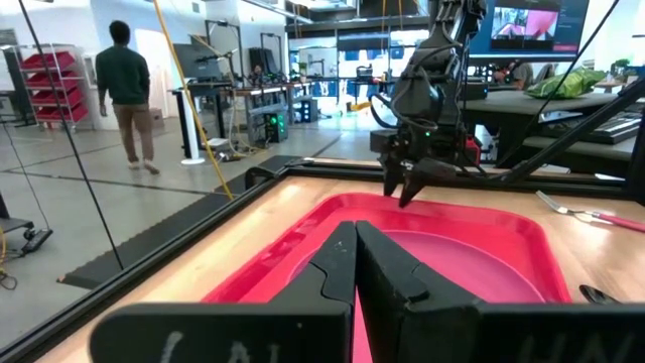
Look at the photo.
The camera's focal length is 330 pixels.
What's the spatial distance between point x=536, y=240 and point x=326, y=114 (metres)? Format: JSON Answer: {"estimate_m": 4.786}
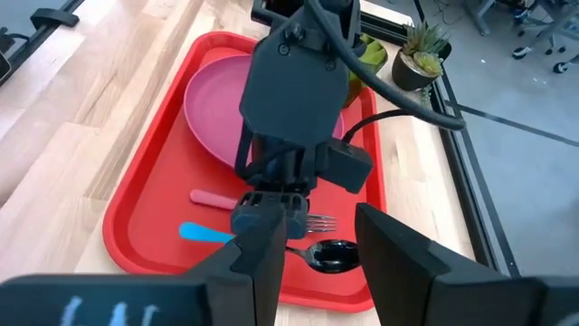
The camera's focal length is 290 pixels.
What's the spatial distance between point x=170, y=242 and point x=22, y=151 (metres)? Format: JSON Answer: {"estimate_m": 0.216}
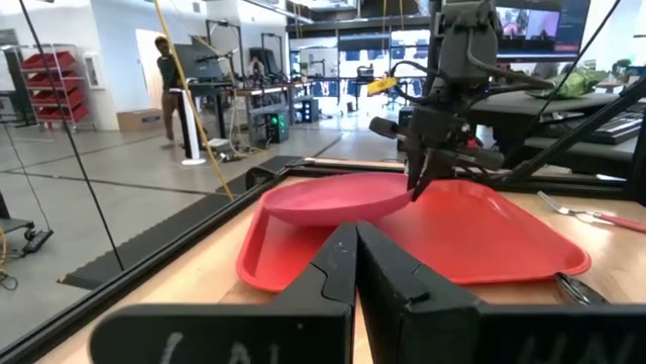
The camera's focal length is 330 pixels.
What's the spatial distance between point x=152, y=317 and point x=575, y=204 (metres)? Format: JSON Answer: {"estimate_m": 0.765}
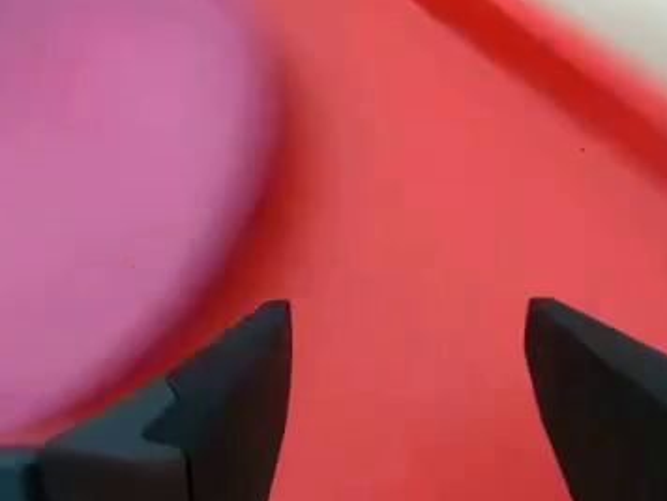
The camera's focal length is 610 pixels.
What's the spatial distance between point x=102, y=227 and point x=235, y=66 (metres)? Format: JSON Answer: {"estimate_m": 0.096}
